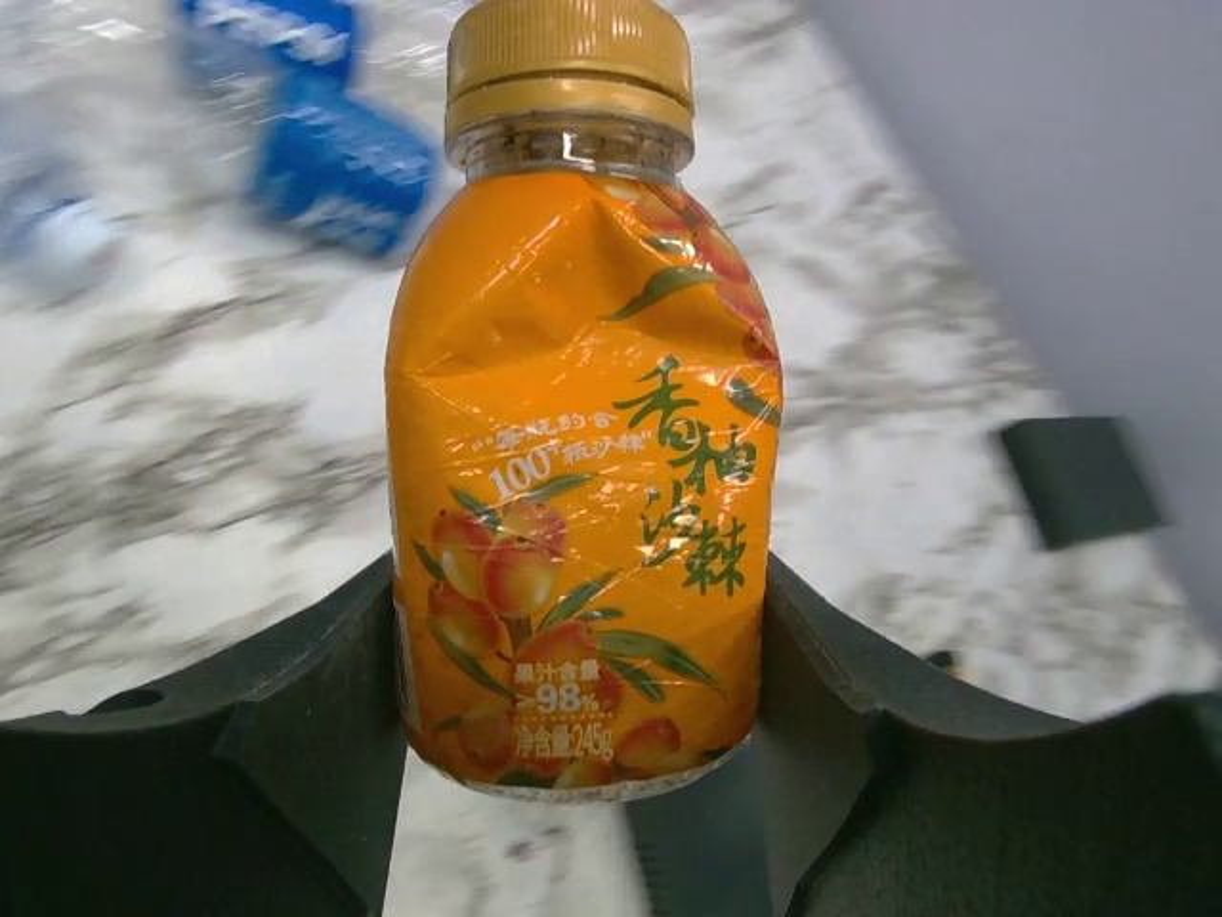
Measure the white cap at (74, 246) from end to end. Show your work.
True span ≈ 3.8 cm
Edge pixels: (39, 282), (103, 217)
Apparent span = √((103 − 39)² + (282 − 217)²) = 91 px
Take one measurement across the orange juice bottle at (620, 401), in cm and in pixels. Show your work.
True span ≈ 5.7 cm
Edge pixels: (388, 401), (779, 401)
Apparent span = 779 − 388 = 391 px
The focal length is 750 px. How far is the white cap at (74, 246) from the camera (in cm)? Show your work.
Distance = focal length × true span ÷ apparent span = 750 × 3.8 ÷ 91 = 31.3 cm
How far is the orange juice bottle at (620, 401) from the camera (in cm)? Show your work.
Distance = focal length × true span ÷ apparent span = 750 × 5.7 ÷ 391 = 10.9 cm
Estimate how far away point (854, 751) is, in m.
0.076
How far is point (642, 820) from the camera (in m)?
0.307
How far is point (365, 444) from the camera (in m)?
0.338
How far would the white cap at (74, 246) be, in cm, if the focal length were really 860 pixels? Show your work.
Distance = focal length × true span ÷ apparent span = 860 × 3.8 ÷ 91 = 35.9 cm
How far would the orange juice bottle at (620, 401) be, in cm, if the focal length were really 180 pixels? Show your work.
Distance = focal length × true span ÷ apparent span = 180 × 5.7 ÷ 391 = 2.6 cm
